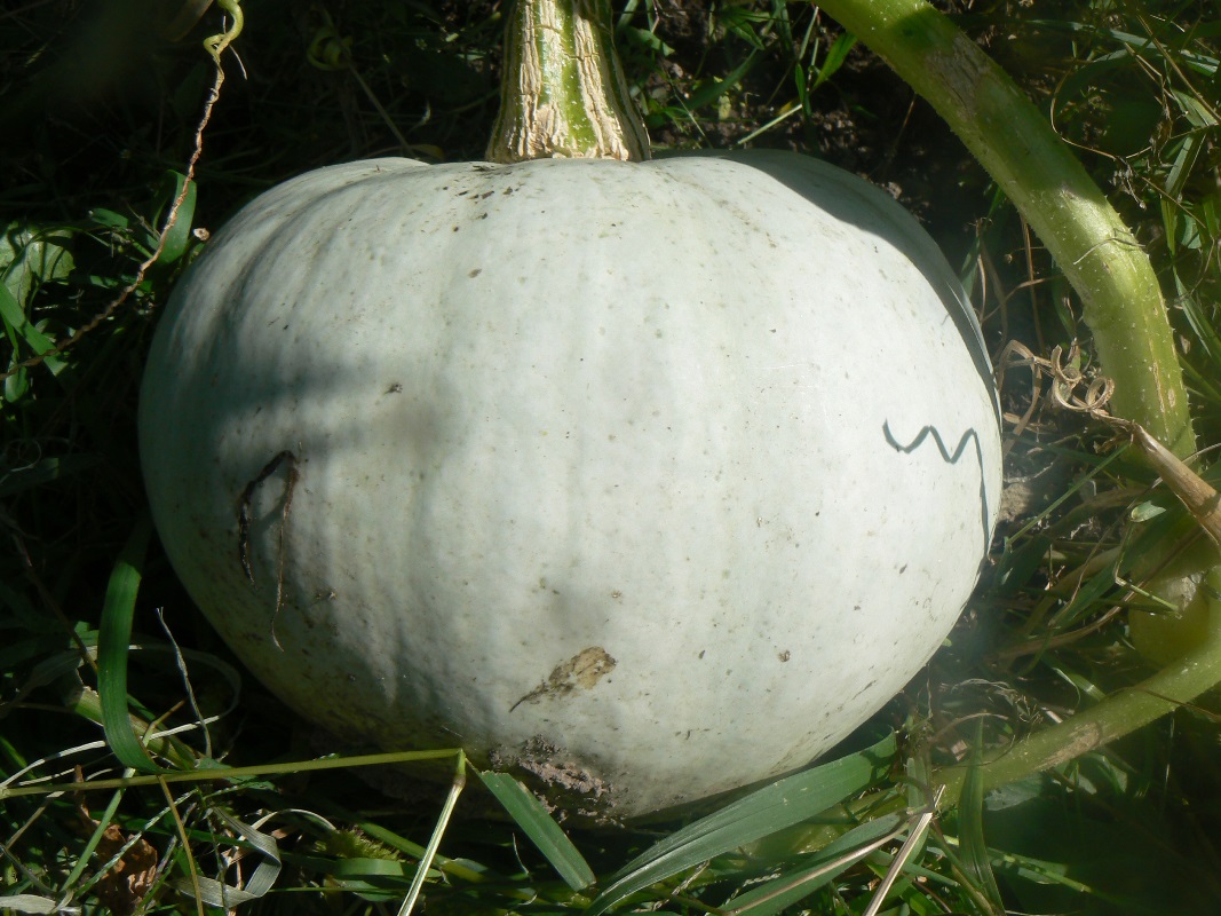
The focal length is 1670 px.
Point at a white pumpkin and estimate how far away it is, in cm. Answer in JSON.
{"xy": [580, 458], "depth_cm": 50.1}
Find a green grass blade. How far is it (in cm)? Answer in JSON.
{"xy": [117, 650], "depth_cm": 58.7}
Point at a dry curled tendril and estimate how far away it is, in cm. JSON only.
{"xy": [1068, 381], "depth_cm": 55.9}
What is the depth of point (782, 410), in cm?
51.6
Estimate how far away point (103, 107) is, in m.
0.752
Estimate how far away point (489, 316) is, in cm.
51.0
